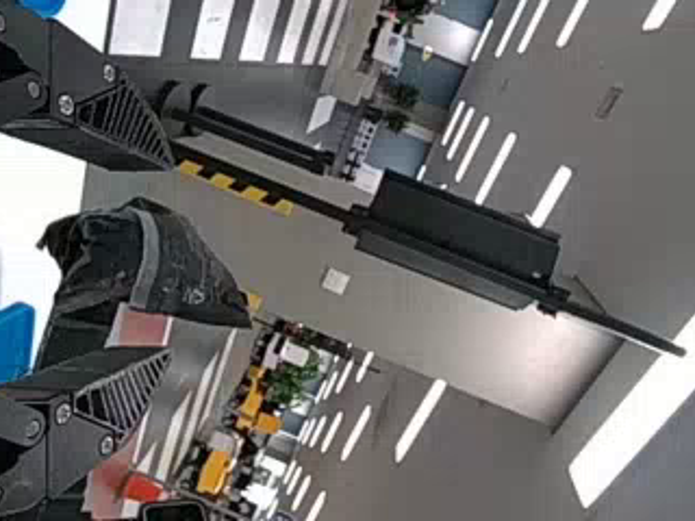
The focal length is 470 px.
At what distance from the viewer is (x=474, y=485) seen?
3.526 meters

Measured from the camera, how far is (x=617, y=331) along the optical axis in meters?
1.707

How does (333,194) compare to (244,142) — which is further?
(333,194)

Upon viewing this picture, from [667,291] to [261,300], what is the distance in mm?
2111

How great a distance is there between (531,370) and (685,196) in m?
1.233

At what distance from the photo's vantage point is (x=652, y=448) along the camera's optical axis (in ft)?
6.709

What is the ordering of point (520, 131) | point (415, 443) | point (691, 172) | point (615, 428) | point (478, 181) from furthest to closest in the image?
point (478, 181) > point (520, 131) > point (415, 443) > point (691, 172) > point (615, 428)

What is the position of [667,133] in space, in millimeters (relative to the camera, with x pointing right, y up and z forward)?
(1973, 786, 2955)

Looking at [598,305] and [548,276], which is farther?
[598,305]

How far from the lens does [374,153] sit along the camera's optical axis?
505.03 inches

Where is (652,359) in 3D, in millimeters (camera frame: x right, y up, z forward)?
(1455, -473, 2291)

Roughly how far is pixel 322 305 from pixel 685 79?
105.50 inches

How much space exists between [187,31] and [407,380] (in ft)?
17.157

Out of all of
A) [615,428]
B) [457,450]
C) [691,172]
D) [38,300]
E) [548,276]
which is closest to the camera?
[38,300]

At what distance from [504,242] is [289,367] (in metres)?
8.928

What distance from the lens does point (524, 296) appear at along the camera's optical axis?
1.739m

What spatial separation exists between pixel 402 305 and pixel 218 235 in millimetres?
1095

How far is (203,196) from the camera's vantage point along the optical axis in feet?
8.261

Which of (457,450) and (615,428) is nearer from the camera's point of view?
(615,428)

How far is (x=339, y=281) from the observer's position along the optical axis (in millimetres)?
2610

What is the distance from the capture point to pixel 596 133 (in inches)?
155.93

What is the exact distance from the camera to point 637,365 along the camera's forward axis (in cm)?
236.9

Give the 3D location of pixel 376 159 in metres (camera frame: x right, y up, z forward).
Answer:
(0.779, 2.755, 12.839)
